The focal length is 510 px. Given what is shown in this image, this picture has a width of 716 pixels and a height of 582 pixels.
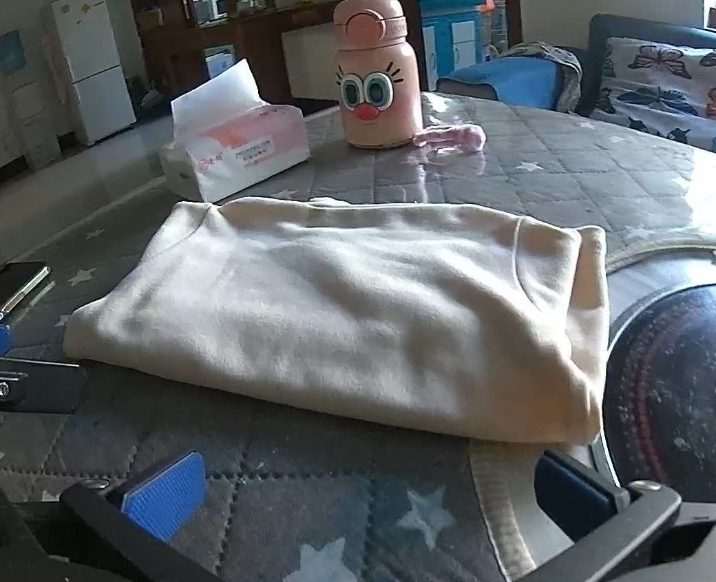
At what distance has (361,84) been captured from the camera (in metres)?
0.465

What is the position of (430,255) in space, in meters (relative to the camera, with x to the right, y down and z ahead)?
(0.039, -0.019, 0.272)

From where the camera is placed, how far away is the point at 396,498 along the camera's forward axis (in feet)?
0.596

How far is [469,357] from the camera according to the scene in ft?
0.692

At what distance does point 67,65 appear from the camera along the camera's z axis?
3.673 m

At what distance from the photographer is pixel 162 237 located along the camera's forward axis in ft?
1.078

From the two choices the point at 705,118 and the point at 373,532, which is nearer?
the point at 373,532

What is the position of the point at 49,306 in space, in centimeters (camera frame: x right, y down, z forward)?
(-24.1, 0.8, 34.9)

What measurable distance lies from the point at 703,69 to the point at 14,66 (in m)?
5.095

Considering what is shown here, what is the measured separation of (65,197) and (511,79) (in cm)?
300.4

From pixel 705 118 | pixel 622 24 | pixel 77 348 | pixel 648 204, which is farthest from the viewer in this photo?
pixel 622 24

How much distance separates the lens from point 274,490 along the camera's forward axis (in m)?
0.192

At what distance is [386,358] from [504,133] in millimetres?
377

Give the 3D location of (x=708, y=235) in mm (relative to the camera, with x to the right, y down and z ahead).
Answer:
(249, -45, 304)

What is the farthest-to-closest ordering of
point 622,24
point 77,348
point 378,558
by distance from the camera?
point 622,24, point 77,348, point 378,558

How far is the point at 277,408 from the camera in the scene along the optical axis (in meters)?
0.230

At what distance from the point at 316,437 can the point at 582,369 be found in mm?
124

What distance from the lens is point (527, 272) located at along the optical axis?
25.7 cm

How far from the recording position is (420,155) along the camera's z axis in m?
0.474

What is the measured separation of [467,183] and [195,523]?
0.329m

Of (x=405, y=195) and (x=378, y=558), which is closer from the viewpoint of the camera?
(x=378, y=558)

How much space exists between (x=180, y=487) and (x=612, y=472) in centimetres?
16.2

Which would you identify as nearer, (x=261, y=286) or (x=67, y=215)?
(x=261, y=286)
